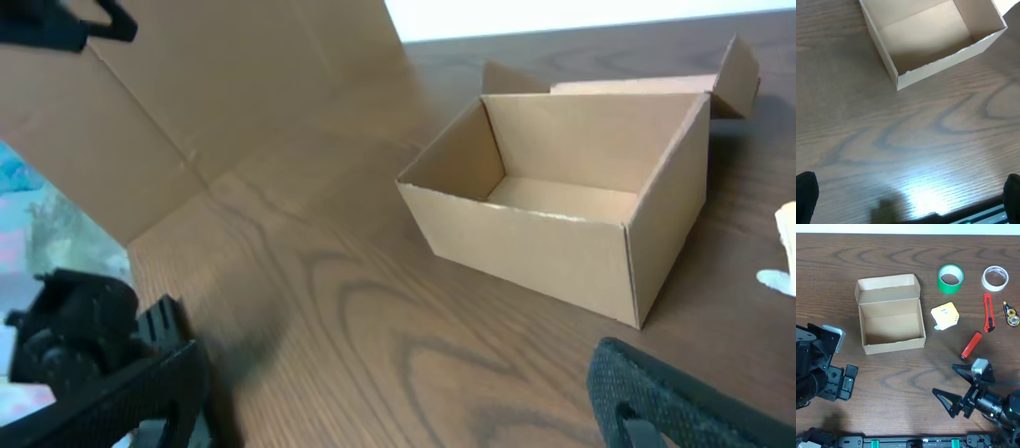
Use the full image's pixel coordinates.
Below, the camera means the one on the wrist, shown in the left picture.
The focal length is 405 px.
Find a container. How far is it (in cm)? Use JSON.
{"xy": [546, 254], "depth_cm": 27.7}
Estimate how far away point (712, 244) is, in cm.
29.1
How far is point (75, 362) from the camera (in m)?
0.307
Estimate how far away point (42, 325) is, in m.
0.309
